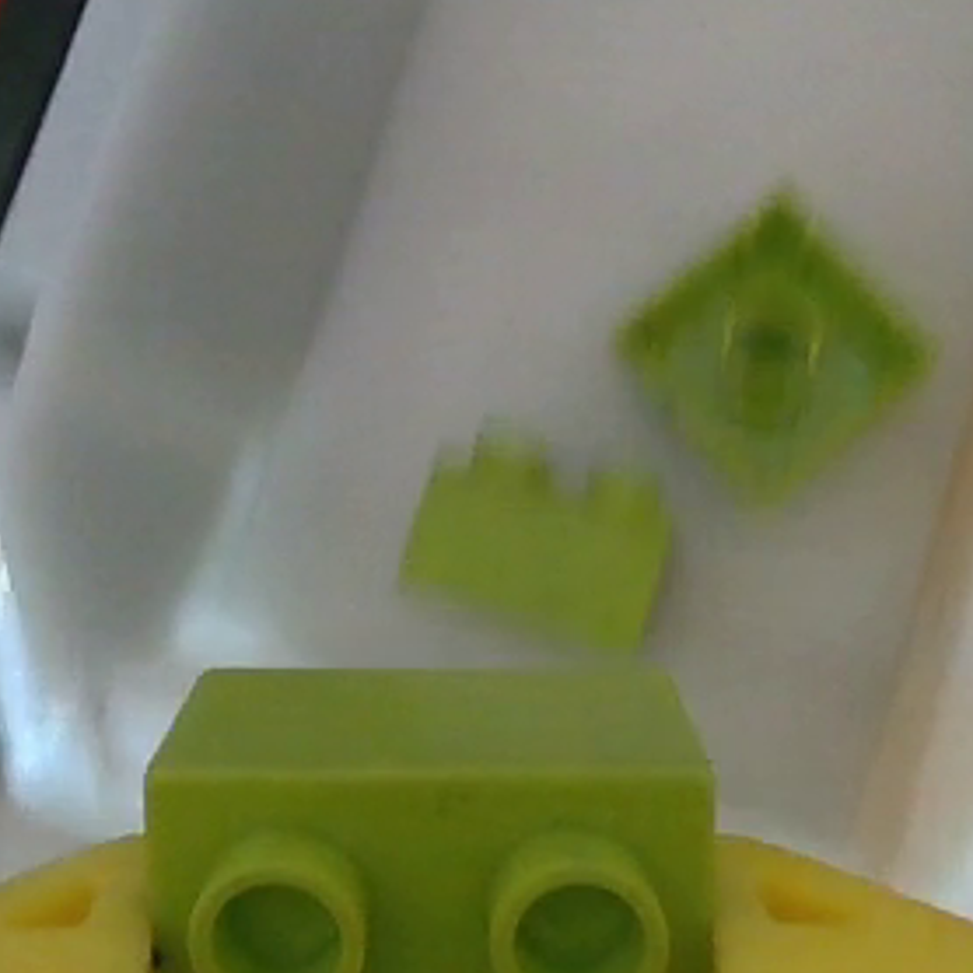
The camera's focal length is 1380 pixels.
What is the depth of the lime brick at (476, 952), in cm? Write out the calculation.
Physical size ≈ 3.2 cm
Endpoints: (155, 952), (712, 952)
Size in pixels = 712 − 155 = 557 px
Depth = focal length × physical size ÷ size in pixels = 1380 × 3.2 ÷ 557 = 7.9 cm
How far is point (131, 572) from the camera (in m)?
0.181
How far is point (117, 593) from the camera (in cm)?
17.9
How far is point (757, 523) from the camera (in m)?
0.201
